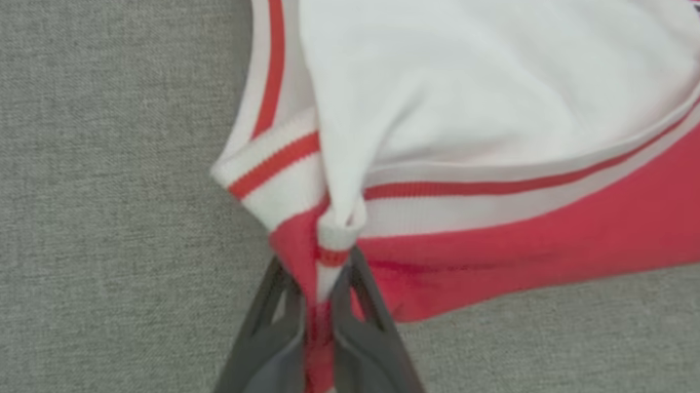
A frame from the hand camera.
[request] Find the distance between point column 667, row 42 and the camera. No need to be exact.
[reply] roughly 17 centimetres
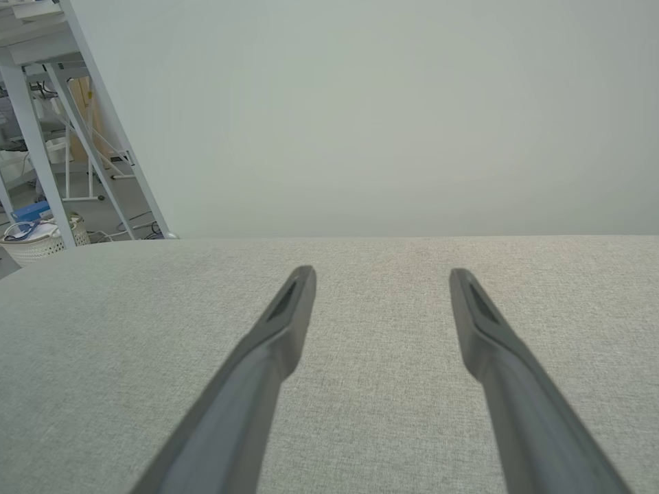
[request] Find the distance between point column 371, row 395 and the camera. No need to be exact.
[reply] roughly 24 centimetres
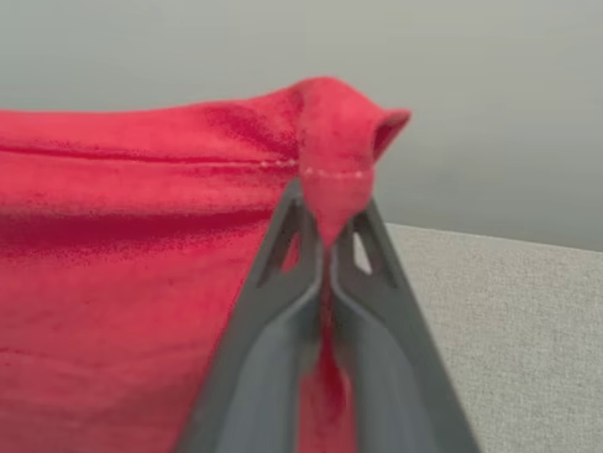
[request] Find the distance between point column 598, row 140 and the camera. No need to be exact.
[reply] roughly 62 centimetres
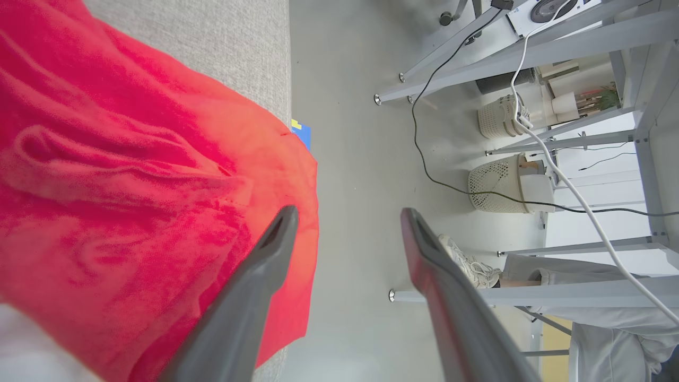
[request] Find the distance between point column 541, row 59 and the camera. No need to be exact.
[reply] roughly 62 centimetres
